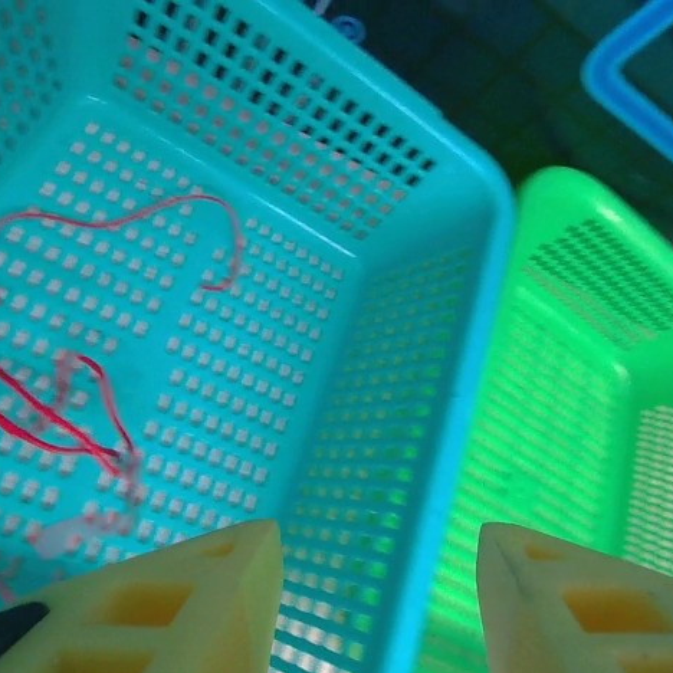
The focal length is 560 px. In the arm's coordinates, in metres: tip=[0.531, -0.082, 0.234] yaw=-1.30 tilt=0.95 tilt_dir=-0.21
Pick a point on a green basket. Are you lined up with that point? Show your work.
Green basket: at (603, 404)
Spot straight below the gripper: (137, 537)
Error right in the picture ≈ 0.355 m
Error up in the picture ≈ 0.109 m
Picture right, in the arm's axes = (cos(yaw), sin(yaw)) = (cos(-1.30), sin(-1.30)) = (0.267, -0.964)
Picture up, in the arm's axes = (-sin(yaw), cos(yaw)) = (0.964, 0.267)
Move = error right · picture right + error up · picture up = 0.355 · (0.267, -0.964) + 0.109 · (0.964, 0.267) = (0.200, -0.313) m
Target = tip + move = (0.531, -0.082) + (0.200, -0.313) = (0.731, -0.395) m
Length of the move = √(0.200² + (-0.313)²) = 0.371 m
Lined up (within 0.02 m)? 0.371 ≥ 0.02, so no
